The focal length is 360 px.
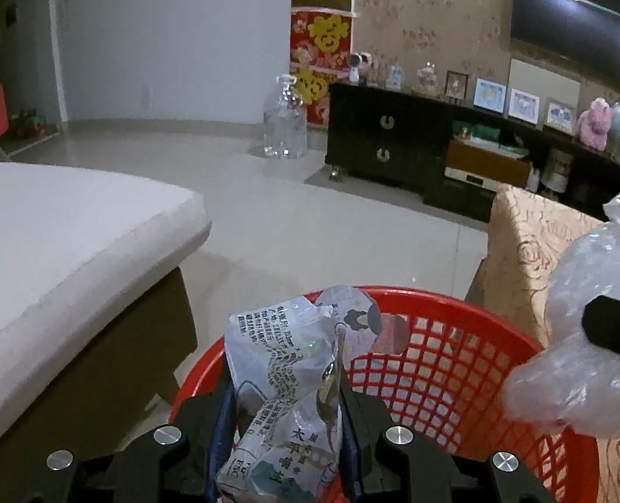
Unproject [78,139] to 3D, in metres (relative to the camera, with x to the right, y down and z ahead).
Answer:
(-1.851, -0.966, 2.376)

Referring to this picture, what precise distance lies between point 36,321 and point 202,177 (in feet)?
4.714

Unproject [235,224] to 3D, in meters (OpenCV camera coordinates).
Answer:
(-0.259, -0.097, 1.238)

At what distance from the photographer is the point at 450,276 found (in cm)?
104.5

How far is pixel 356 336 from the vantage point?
0.367ft

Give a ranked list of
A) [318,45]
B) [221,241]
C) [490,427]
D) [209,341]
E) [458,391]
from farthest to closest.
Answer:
1. [318,45]
2. [221,241]
3. [209,341]
4. [458,391]
5. [490,427]

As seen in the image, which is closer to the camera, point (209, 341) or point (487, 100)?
point (209, 341)

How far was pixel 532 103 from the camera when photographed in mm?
1128

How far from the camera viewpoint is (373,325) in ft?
0.382

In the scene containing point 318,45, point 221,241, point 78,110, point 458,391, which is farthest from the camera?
point 78,110

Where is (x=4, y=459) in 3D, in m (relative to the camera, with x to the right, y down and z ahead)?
(-0.302, 0.203, 0.211)

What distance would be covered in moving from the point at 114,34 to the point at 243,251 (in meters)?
2.333

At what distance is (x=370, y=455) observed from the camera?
71 mm

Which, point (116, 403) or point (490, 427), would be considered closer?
point (490, 427)

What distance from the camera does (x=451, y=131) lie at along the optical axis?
1303 millimetres

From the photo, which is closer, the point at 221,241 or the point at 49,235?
the point at 49,235

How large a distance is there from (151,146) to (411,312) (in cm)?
219.6

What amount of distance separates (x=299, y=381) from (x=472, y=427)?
189 mm

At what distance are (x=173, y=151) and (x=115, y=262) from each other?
1.815 metres

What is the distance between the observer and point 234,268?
1.017m

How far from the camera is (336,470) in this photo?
0.252 feet

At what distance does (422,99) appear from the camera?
1.252 metres

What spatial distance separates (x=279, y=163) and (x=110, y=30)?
1906mm
